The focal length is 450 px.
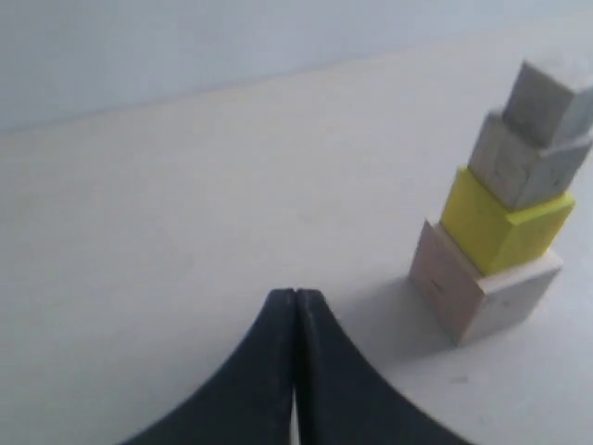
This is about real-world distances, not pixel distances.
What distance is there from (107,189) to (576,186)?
0.550 metres

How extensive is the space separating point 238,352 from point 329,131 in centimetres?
54.3

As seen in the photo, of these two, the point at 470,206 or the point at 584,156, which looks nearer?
the point at 584,156

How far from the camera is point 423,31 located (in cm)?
74.5

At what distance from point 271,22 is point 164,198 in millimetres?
284

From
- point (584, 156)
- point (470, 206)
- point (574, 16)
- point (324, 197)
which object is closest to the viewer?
point (584, 156)

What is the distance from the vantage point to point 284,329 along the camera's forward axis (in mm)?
93

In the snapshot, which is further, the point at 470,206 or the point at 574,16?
the point at 574,16

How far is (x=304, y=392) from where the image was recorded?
93mm

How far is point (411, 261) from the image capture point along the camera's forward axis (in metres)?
0.466

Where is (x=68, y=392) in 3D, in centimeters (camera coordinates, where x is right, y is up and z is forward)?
(-18.1, -15.2, 36.7)

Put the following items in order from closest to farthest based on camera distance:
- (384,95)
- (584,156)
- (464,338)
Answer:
(584,156), (464,338), (384,95)

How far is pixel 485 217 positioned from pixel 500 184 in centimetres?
3.0

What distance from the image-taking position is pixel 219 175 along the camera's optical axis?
0.544 m

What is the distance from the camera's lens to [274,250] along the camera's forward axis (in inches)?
18.51

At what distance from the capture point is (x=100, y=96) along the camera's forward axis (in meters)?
0.600

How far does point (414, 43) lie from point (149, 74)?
16.95 inches

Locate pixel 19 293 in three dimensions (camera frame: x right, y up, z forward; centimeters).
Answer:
(-25.5, -8.5, 42.8)

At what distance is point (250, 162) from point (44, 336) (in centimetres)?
28.3

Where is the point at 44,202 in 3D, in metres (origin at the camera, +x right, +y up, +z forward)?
(-0.275, -0.001, 0.507)

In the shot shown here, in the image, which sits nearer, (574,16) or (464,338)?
(464,338)

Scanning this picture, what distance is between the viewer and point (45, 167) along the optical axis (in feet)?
1.791

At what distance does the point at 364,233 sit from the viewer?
49.0 cm
